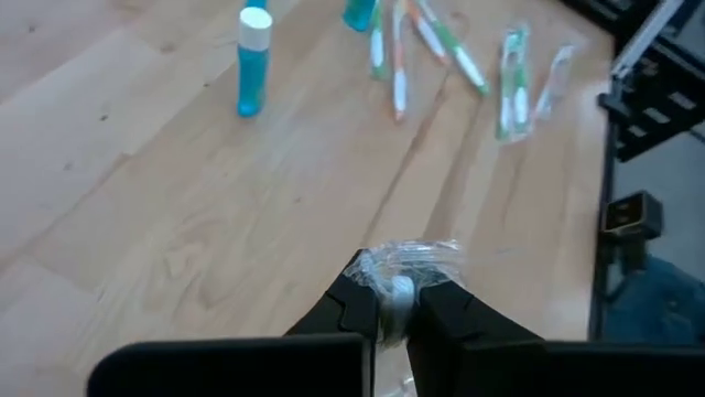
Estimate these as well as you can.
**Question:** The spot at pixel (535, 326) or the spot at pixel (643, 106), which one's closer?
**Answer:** the spot at pixel (535, 326)

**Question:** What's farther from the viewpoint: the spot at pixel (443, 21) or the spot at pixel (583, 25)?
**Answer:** the spot at pixel (583, 25)

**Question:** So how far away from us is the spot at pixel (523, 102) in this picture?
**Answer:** 45.2 centimetres

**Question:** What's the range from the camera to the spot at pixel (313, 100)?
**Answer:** 34.8 centimetres

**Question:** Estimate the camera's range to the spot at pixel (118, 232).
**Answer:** 24.5 centimetres

